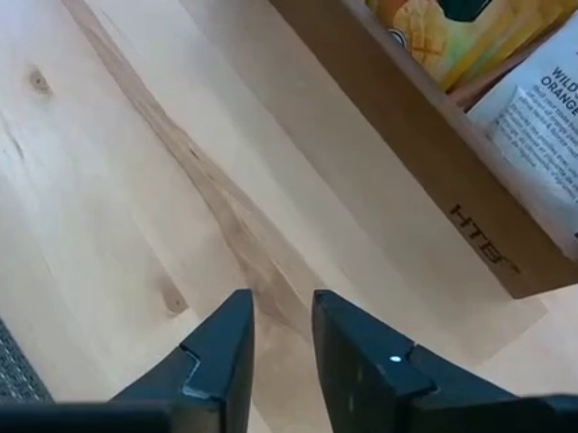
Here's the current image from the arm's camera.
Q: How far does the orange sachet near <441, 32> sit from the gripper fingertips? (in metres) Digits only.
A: 0.139
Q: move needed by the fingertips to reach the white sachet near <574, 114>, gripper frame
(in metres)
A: right by 0.106, up by 0.044, forward by 0.065
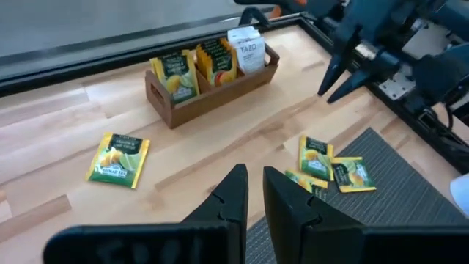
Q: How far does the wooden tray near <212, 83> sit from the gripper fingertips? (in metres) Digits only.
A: 0.320
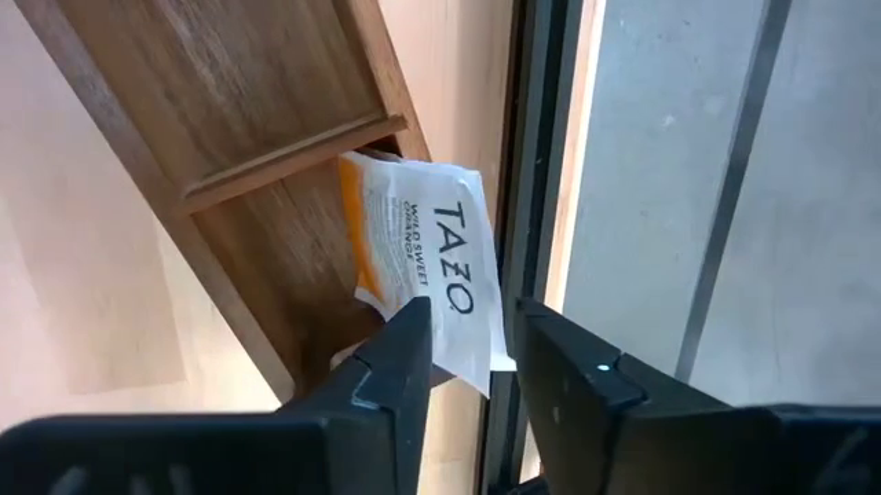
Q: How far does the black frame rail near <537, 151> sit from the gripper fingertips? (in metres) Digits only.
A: 0.101
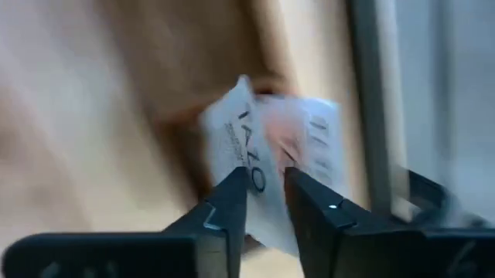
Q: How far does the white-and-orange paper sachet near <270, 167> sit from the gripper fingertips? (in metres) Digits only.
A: 0.008
